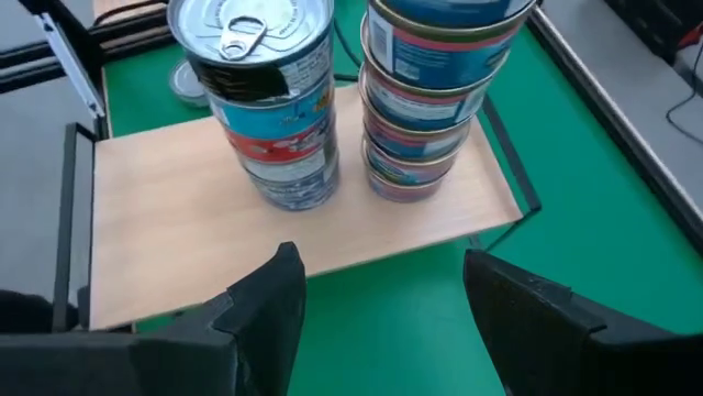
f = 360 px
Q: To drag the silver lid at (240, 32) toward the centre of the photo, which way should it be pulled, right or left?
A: Right.
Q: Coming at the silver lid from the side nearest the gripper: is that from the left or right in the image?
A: Right.
